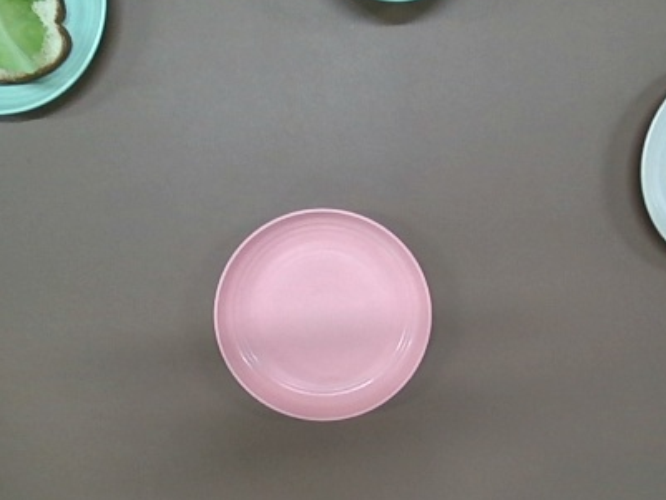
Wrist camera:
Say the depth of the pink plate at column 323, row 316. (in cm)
60.5
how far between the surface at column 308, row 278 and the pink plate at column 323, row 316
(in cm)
3.9
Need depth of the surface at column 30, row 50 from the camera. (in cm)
54.6
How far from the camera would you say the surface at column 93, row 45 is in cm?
56.1
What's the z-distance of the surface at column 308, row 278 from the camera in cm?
60.1
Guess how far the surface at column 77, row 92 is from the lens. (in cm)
58.4
